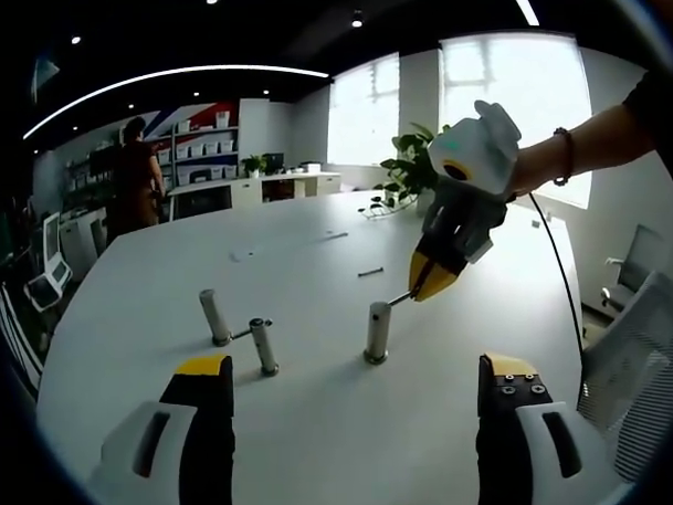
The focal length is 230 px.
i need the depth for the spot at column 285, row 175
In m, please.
Depth: 3.31 metres.
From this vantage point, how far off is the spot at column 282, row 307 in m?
The camera is 0.30 metres from the spot at column 282, row 307.
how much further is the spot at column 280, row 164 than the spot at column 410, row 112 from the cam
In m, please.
Something like 1.12 metres.
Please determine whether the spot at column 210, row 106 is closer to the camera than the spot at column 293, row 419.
No.
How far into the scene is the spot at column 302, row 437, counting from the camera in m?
Looks like 0.14 metres.
